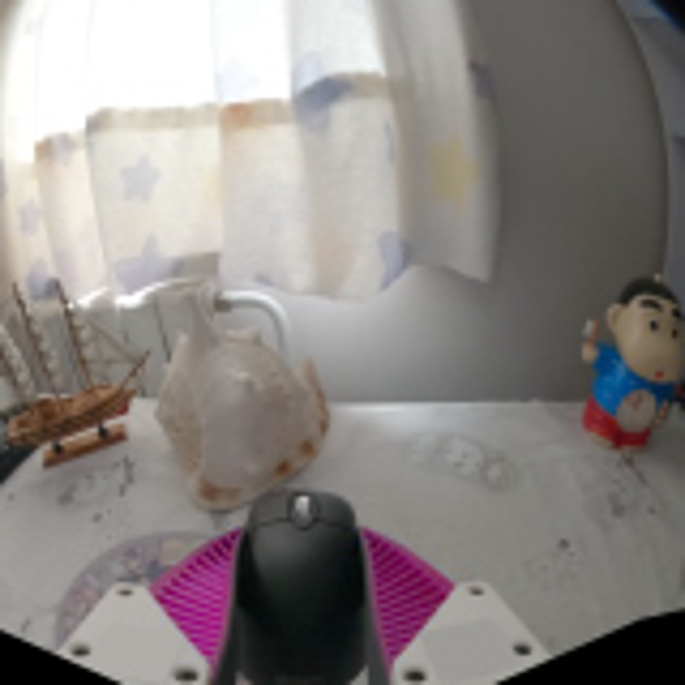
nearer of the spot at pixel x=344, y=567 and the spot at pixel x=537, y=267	The spot at pixel x=344, y=567.
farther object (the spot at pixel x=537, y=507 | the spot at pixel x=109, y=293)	The spot at pixel x=109, y=293.
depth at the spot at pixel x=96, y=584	228 mm.
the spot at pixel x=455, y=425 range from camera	448 mm.
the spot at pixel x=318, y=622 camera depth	96 mm.
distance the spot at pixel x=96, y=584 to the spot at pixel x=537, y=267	800 mm.
